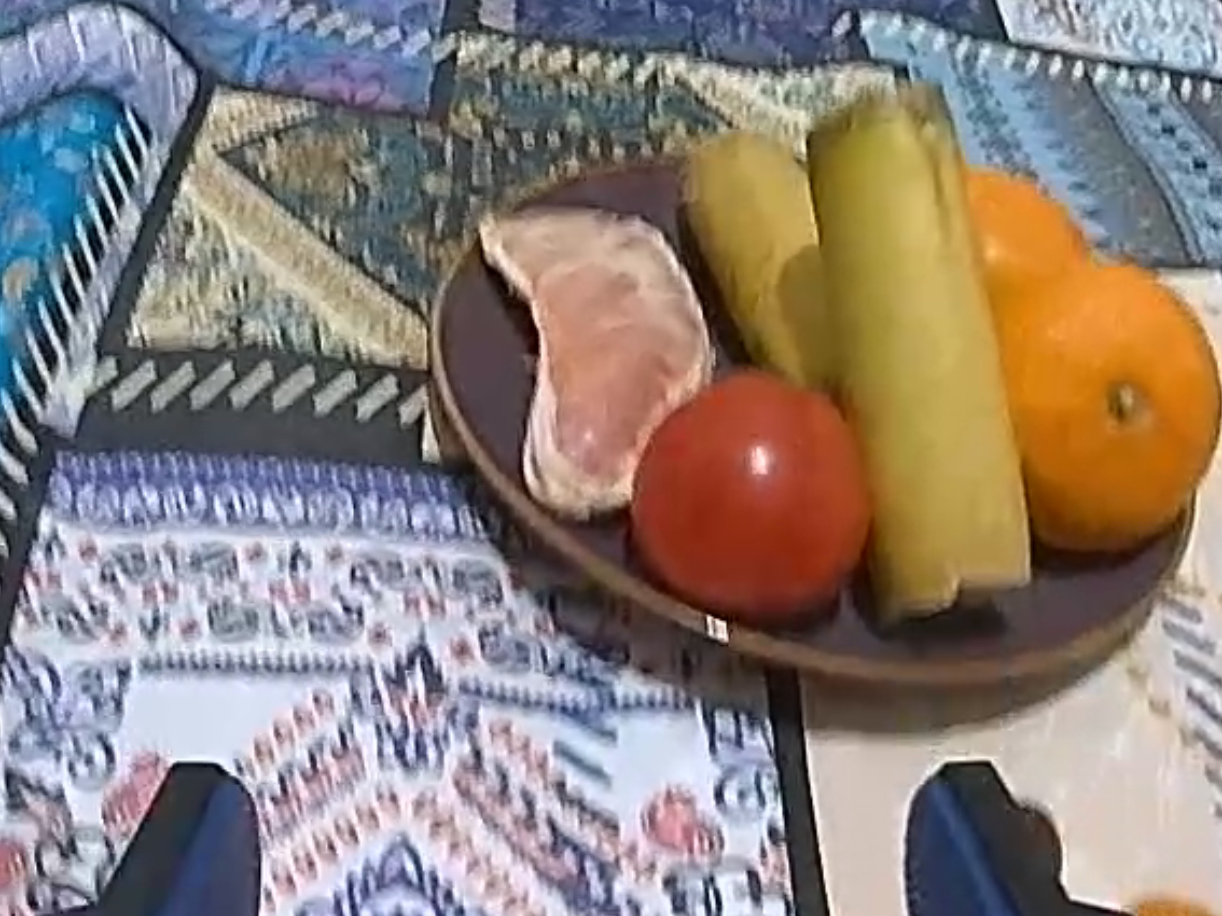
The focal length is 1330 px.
Operator: Tell me the width of the red tomato at pixel (748, 486) in the real world.
Robot: 4.6 centimetres.
Operator: Please compute the straight-line distance between the dark brown plate at pixel (1072, 611) and the red tomato at pixel (748, 486).
Robot: 8.8 centimetres.
Operator: Camera distance of the dark brown plate?
Robot: 27.9 centimetres.
